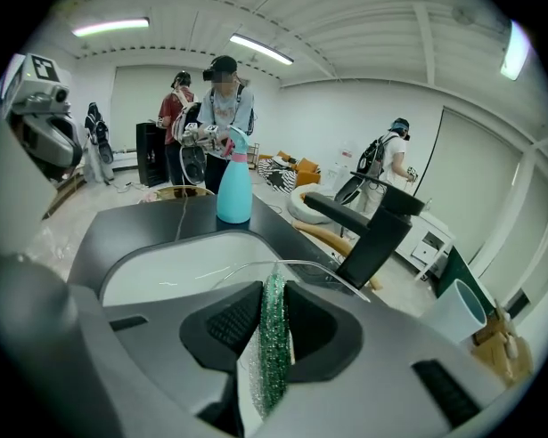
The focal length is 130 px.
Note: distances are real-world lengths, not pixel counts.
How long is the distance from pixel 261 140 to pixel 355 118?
2.88 meters

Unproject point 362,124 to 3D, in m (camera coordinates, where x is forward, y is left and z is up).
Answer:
(1.913, -1.662, 1.796)

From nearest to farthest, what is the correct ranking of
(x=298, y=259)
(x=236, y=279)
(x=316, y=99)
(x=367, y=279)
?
(x=367, y=279)
(x=236, y=279)
(x=298, y=259)
(x=316, y=99)

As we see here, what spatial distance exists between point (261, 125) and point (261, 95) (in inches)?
36.01

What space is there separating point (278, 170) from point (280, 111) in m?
2.16

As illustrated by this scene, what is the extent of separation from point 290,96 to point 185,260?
15.236 feet

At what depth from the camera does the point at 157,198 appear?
30.14 inches

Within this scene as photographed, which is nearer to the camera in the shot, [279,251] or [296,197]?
[279,251]

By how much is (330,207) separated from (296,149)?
144.59 inches

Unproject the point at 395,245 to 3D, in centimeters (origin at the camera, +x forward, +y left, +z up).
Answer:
(12.5, -14.5, -3.2)

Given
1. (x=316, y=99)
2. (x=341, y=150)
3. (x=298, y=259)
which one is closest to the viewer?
(x=298, y=259)

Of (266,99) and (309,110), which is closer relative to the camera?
(309,110)

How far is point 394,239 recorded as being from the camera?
12.5 cm

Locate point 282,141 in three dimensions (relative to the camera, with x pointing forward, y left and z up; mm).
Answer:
(3656, -231, 2308)

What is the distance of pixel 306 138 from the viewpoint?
297.1cm

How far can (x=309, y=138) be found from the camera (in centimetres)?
291.6

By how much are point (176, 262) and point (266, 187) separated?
2884mm

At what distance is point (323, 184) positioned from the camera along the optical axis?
2543mm

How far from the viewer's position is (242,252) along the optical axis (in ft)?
0.84

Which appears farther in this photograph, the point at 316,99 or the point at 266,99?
the point at 266,99

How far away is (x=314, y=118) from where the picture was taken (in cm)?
268.2

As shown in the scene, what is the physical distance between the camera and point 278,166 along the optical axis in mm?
3256

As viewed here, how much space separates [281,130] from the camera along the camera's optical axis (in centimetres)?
357.3
